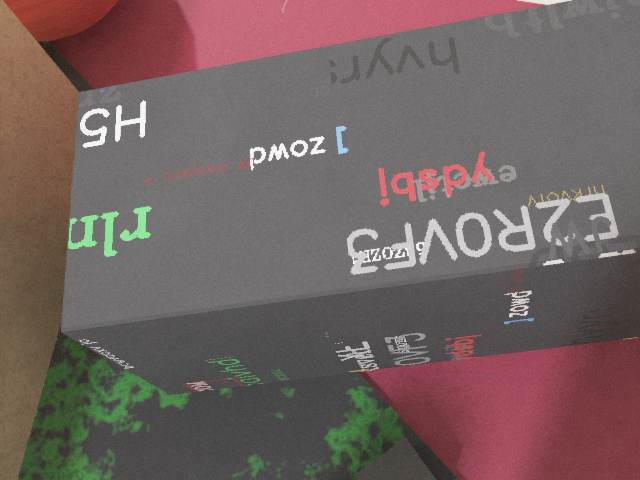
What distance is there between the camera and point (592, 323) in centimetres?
20.7

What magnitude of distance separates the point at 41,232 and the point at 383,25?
0.494ft

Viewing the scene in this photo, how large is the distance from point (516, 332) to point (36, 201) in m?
0.159

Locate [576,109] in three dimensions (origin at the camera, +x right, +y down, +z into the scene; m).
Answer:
(0.061, -0.031, 0.177)

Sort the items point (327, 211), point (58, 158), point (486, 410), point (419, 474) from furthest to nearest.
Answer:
point (58, 158), point (486, 410), point (419, 474), point (327, 211)

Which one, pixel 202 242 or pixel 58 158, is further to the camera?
pixel 58 158

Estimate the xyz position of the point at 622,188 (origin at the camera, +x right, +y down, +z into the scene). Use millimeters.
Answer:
(68, -12, 167)

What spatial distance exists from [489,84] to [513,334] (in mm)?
72

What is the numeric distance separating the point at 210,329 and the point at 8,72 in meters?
0.109

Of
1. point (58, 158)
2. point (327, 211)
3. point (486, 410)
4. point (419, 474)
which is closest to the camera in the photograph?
point (327, 211)

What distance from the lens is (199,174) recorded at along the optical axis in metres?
0.190

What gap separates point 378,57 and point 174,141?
5.8 cm

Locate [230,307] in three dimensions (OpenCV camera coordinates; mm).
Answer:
(-21, 16, 174)

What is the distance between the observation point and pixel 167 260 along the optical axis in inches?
7.15

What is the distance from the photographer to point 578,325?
0.208 meters

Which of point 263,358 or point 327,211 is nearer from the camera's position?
point 327,211

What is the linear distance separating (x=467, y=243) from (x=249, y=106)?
6.9cm

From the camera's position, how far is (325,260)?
174 mm

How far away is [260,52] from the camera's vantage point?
299 millimetres

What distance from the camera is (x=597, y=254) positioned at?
0.532 feet

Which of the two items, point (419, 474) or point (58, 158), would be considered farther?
point (58, 158)

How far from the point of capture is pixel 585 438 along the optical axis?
21.8 cm

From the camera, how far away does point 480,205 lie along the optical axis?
0.172 m
